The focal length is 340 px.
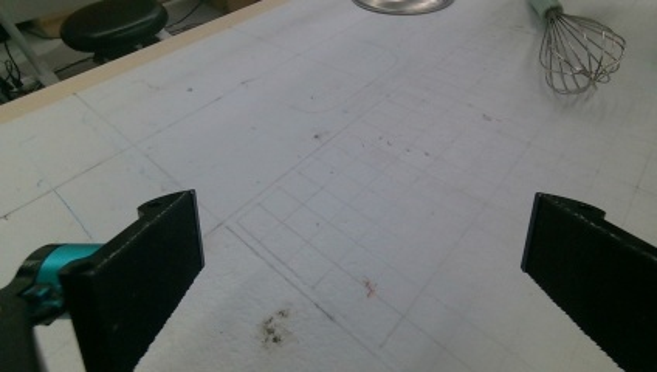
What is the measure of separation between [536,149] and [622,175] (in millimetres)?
56

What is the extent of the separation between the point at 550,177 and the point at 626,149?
0.075m

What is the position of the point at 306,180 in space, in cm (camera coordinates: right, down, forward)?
(-1.7, -0.4, 24.8)

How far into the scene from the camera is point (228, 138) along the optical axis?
28.6 centimetres

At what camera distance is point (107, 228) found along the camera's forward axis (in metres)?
0.226

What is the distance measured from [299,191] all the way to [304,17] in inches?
12.35

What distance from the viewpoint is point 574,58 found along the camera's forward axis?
351mm

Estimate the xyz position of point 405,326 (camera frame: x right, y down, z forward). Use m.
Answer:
(0.040, 0.073, 0.175)

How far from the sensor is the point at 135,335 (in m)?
0.063

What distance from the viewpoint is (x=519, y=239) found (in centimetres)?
20.7

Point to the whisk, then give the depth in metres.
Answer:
[577,47], 0.367 metres

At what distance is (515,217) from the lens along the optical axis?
218 millimetres

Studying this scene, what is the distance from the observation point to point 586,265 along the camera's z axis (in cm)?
7.8

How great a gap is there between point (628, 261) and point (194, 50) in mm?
440

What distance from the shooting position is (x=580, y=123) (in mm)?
279

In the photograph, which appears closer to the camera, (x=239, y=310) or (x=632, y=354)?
(x=632, y=354)

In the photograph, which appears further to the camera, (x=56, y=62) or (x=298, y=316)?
(x=56, y=62)

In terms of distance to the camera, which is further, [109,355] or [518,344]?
[518,344]
